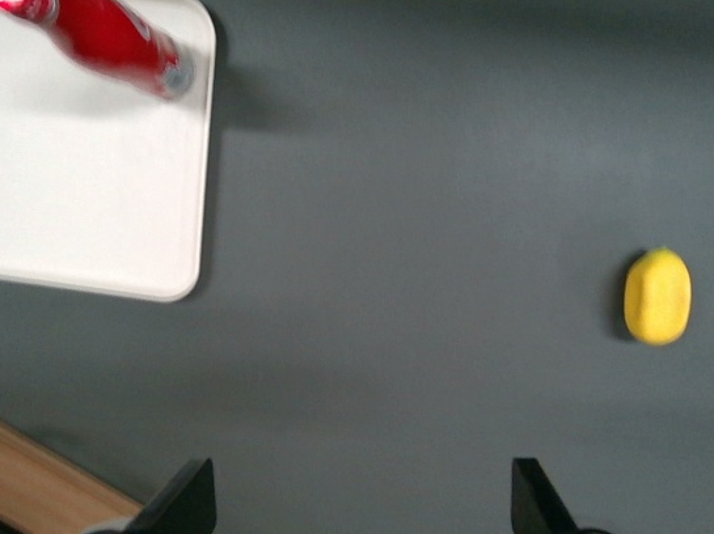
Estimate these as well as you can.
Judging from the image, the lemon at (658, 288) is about 8.5 cm long.
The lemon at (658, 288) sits 43.2 cm from the camera.
